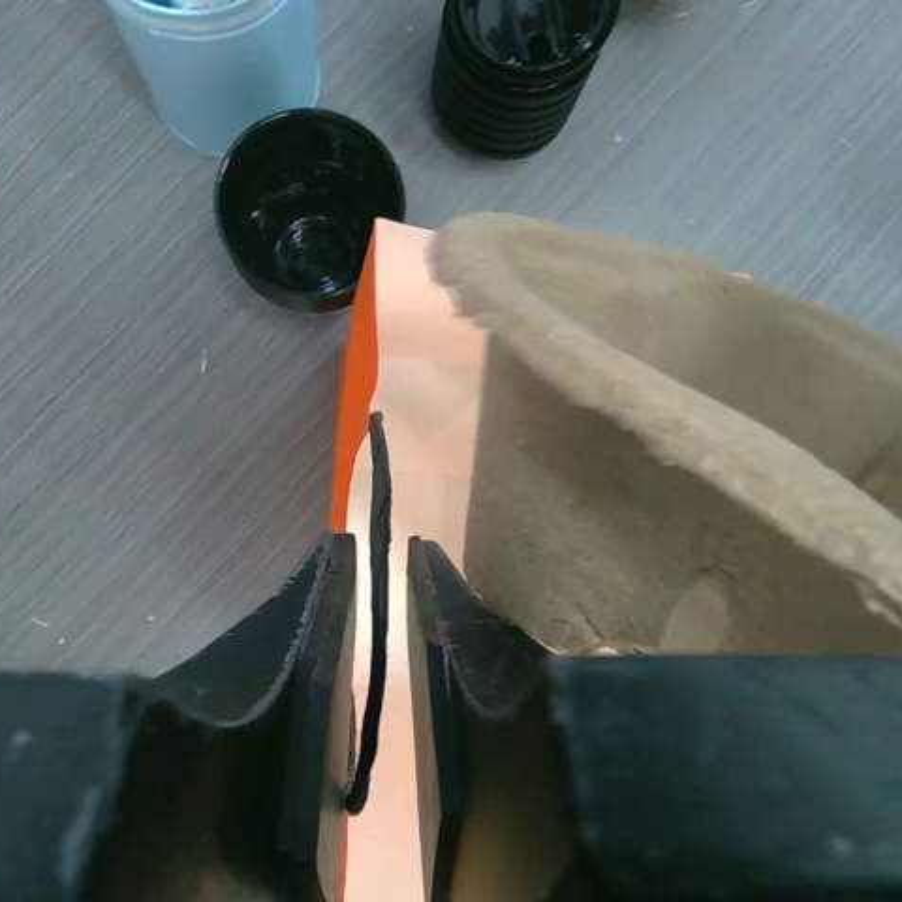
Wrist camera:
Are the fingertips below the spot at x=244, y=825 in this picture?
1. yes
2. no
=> 2. no
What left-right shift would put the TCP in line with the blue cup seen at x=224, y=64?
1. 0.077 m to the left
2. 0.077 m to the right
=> 1. 0.077 m to the left
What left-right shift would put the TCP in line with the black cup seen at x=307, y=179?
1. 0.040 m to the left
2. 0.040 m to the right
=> 1. 0.040 m to the left
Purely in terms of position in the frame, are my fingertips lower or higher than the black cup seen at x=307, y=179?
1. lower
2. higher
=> 1. lower
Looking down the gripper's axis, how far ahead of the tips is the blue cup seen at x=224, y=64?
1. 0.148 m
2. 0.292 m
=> 2. 0.292 m
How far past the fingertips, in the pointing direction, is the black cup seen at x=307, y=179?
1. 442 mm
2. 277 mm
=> 2. 277 mm
